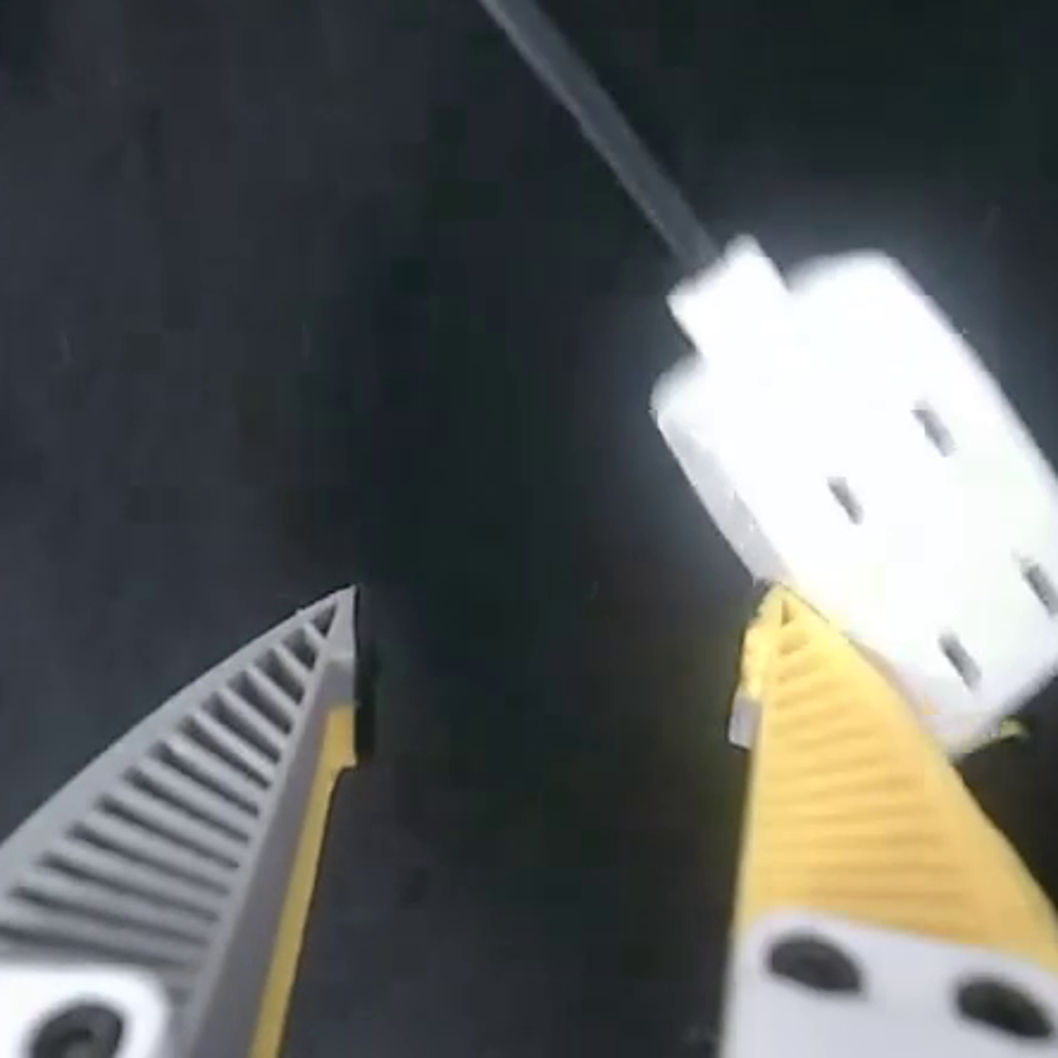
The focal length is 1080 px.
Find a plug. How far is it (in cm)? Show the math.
Pixel: (856, 456)
Edges: (755, 573), (994, 384)
Size in the image = sqrt((994 - 755)**2 + (573 - 384)**2) = 305 px
Real size ~ 3.5 cm
Distance = focal length * real size / size in the image = 1080 * 3.5 / 305 = 12.4 cm
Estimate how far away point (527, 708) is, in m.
0.141
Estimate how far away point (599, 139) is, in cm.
13.2
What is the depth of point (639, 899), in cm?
14.5
